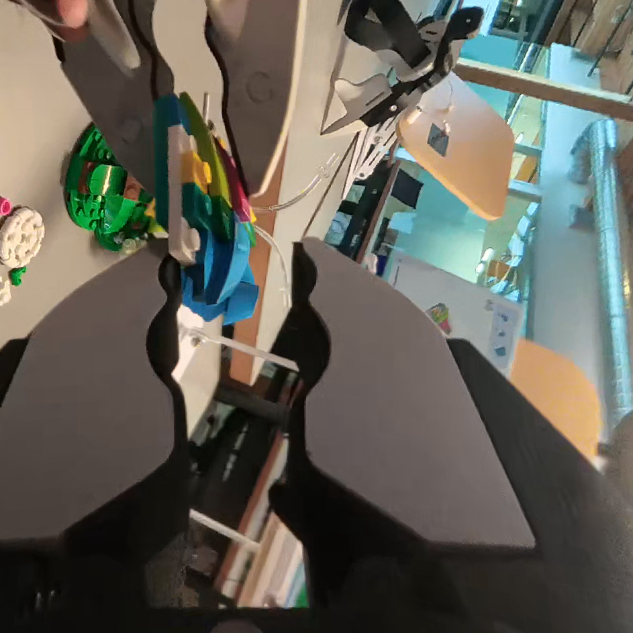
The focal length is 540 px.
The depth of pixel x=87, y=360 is 3.4 in.
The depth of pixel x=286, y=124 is 5.3 in.
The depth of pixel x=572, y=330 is 202.1 in.
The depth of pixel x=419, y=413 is 3.3 in.
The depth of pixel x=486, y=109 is 43.8 in.
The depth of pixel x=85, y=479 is 2.7 in.
